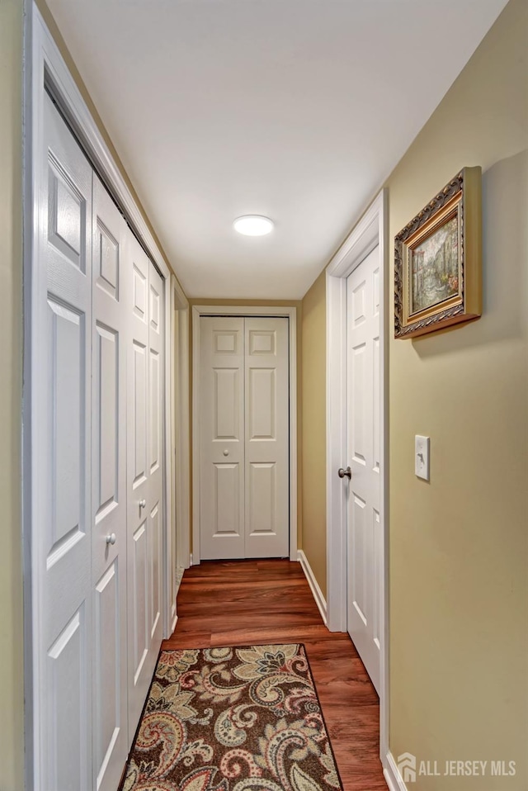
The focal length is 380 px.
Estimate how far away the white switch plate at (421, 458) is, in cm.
119.2
